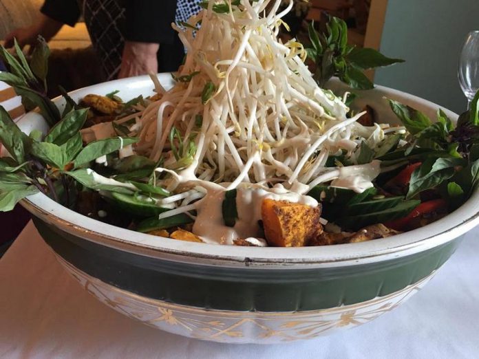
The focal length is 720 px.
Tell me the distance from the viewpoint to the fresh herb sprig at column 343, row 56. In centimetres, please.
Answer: 73.9
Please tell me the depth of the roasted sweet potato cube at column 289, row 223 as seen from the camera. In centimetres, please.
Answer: 47.5
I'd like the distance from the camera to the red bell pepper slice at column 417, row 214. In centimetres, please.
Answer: 52.8
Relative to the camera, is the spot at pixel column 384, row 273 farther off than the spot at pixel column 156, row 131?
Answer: No
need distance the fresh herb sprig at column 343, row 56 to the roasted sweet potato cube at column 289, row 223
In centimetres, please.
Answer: 31.4
